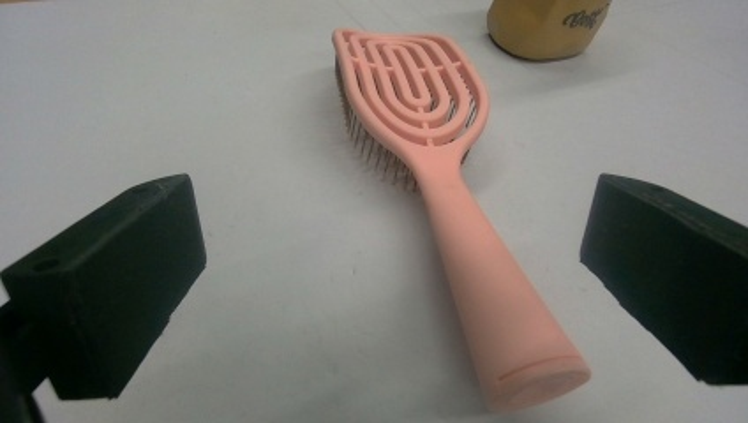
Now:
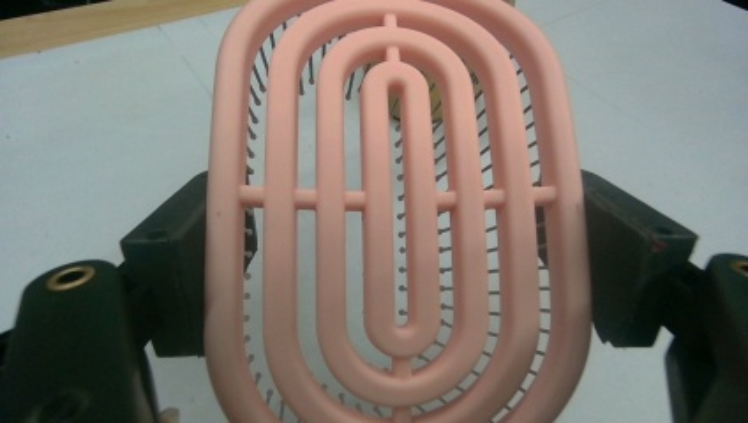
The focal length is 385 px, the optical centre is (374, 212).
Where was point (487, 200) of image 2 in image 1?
moved
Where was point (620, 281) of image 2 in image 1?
on the gripper
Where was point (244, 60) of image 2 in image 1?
out of view
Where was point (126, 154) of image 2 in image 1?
[299, 52]
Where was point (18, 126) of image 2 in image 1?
[222, 28]
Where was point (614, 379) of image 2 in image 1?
hidden
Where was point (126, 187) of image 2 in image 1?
[301, 70]
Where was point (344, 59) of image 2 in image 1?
out of view
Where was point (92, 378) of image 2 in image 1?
on the gripper
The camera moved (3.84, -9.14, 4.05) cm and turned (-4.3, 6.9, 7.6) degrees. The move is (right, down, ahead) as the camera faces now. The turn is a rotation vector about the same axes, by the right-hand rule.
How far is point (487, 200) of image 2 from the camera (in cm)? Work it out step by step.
Match in image 1: it moved, so can't triangulate
Depth ≈ 7.7 cm
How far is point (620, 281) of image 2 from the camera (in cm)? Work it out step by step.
Match in image 1: it moves with the camera, so can't triangulate
Depth ≈ 7.3 cm
